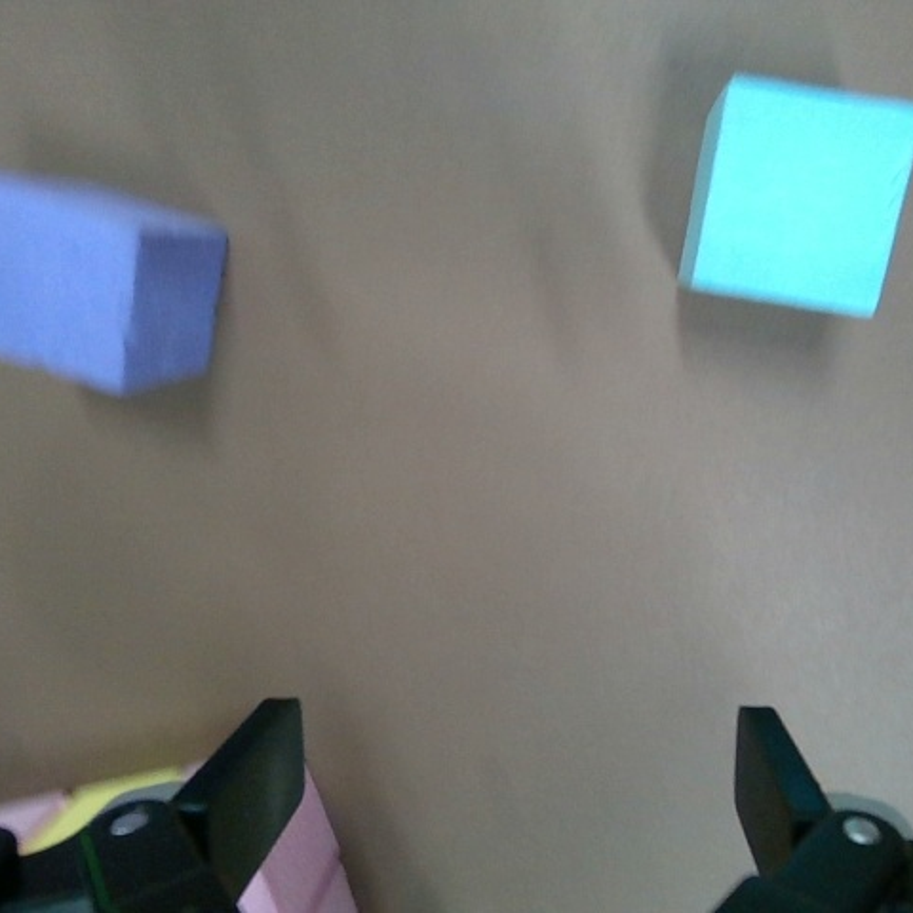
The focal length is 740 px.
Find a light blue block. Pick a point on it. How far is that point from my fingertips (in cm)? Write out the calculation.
Where the fingertips would meet: pixel (520, 743), depth ≈ 16.4 cm
Light blue block: pixel (803, 170), depth ≈ 22.4 cm
Forward = object depth - fingertip depth = 22.4 - 16.4 = 6.0 cm
Right of the fingertips ≈ 8.2 cm
Down from the fingertips ≈ -15.2 cm
Distance = √(forward² + right² + down²) = √(6.0² + 8.2² + (-15.2)²) = 18.3 cm
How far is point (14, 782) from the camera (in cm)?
37.9
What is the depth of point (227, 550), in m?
0.34
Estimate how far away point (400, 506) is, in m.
0.32
